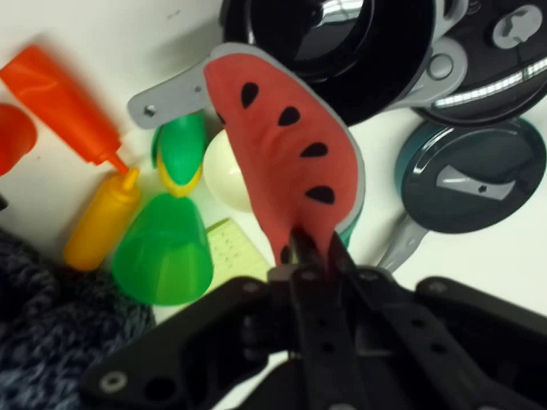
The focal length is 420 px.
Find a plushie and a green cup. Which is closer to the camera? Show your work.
Plushie: pixel (296, 137), depth ~ 18.2 cm
Green cup: pixel (165, 250), depth ~ 38.1 cm
Depths: 18.2 < 38.1
Closer: plushie
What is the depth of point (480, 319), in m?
0.11
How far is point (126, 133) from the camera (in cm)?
34.4
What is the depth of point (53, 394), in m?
0.27
